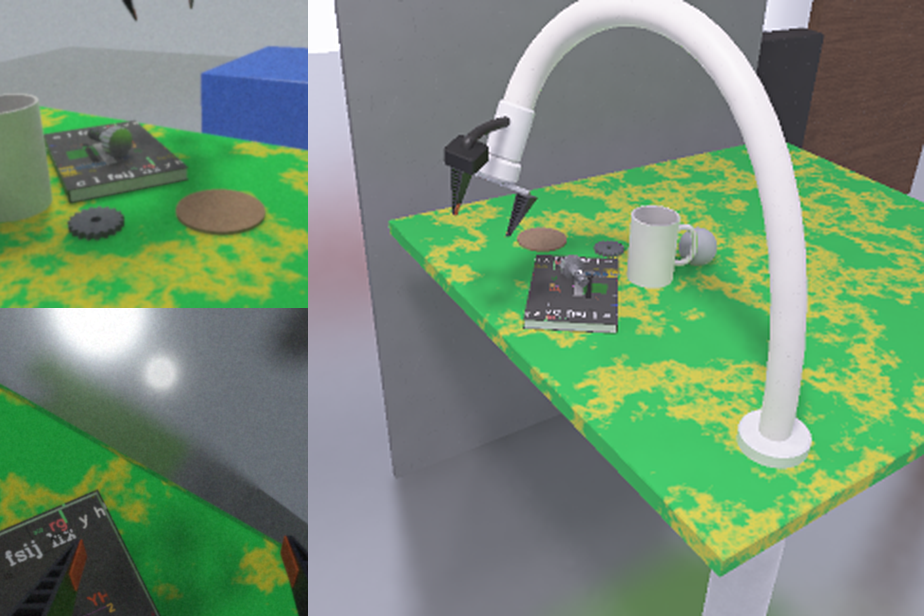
What distance is the spot at <130, 413> from the camera at? 1.020 meters
which of the spot at <114, 490> and the spot at <87, 319> does the camera see from farther away the spot at <87, 319>
When you look at this picture and think about how far things are from the camera, which would you say is nearer, the spot at <285, 459> or the book at <36, 547>? the book at <36, 547>
How far away does the spot at <131, 581> sit from the point where this was shot? 0.298 meters
depth from camera for the spot at <150, 485> 0.296 meters
How much distance separates the camera from the spot at <86, 316>? 0.948 meters
distance from the book at <36, 547> to the spot at <130, 413>? 0.773 meters
